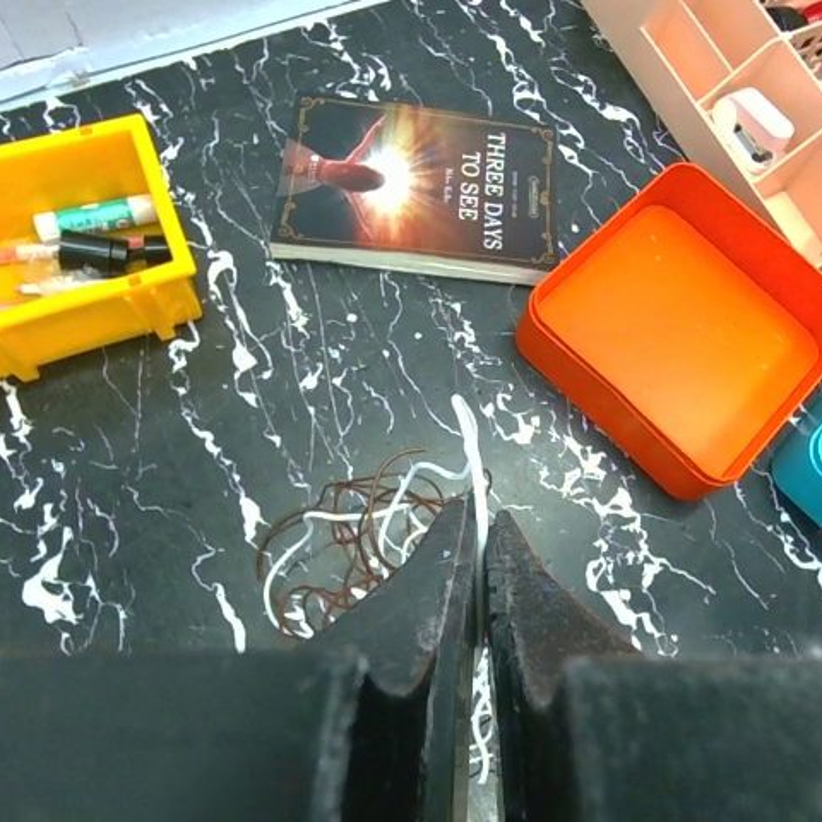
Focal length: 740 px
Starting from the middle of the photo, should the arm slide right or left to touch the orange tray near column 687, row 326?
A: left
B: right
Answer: B
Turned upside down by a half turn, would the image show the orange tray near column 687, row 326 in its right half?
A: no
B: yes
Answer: A
